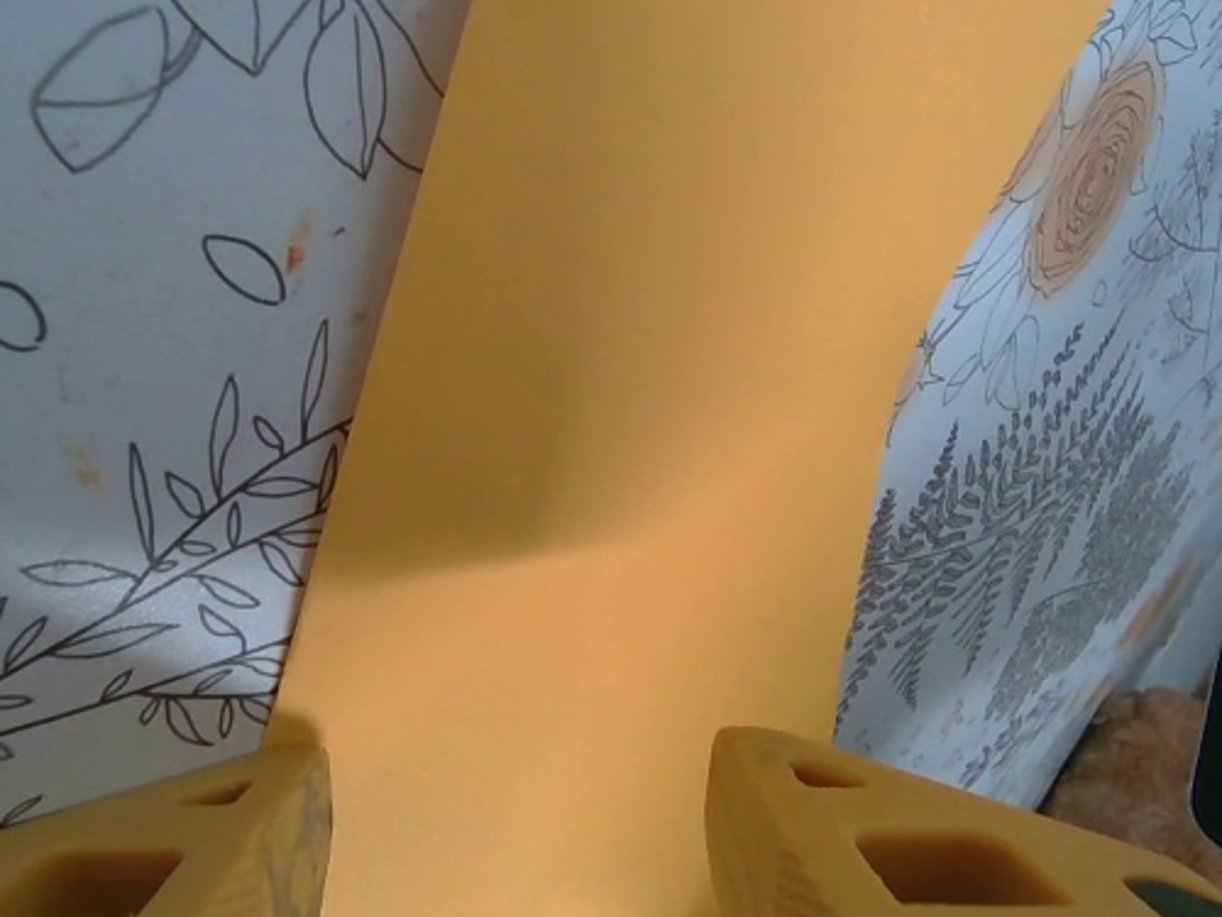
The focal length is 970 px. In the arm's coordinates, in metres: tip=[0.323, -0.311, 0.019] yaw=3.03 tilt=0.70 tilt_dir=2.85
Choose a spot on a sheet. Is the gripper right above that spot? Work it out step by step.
Sheet: at (700, 324)
Going straight down, the gripper lands at: (452, 720)
Offset right in the image ≈ 0.031 m
Offset up in the image ≈ 0.036 m
Image right, in the arm's axes = (cos(yaw), sin(yaw)) = (cos(3.03), sin(3.03)) = (-0.994, 0.111)
Image up, in the arm's axes = (-sin(yaw), cos(yaw)) = (-0.111, -0.994)
Move = offset right × image right + offset up × image up = 0.031 × (-0.994, 0.111) + 0.036 × (-0.111, -0.994) = (-0.035, -0.032) m
Target = tip + move = (0.323, -0.311) + (-0.035, -0.032) = (0.288, -0.343) m
Length of the move = √((-0.035)² + (-0.032)²) = 0.047 m
Lined up (within 0.02 m)? 0.047 ≥ 0.02, so no
